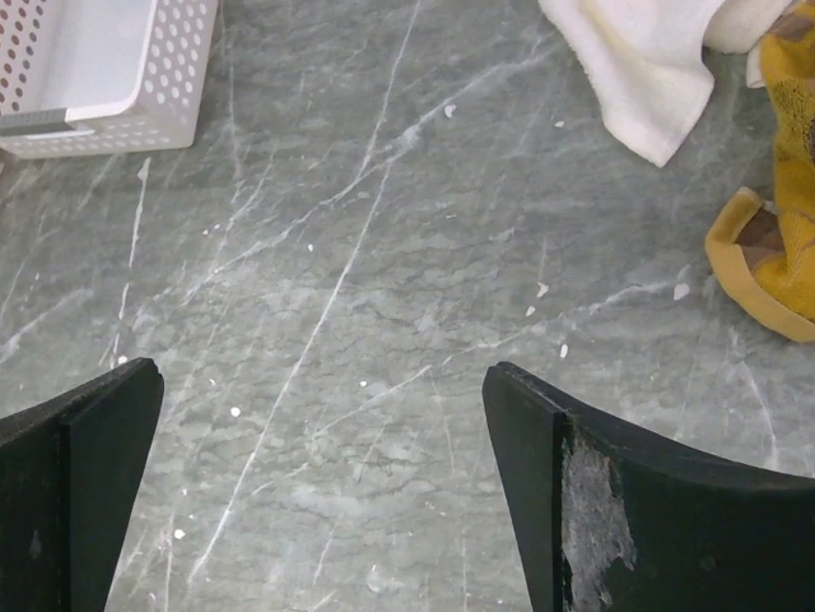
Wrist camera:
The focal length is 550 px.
Input: How far is the yellow towel at (791, 260) from where the fingertips are? A rough figure will do. Answer in a sentence.
Output: The distance from the fingertips to the yellow towel at (791, 260) is 270 millimeters.
